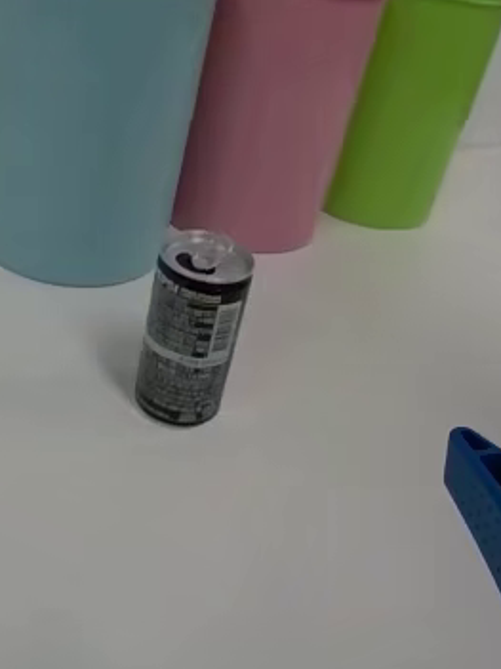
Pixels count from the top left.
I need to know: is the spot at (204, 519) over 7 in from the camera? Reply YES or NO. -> YES.
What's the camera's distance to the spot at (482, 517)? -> 14.8 cm.
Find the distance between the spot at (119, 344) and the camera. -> 49.5 cm.
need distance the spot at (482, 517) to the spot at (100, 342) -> 37.4 cm.
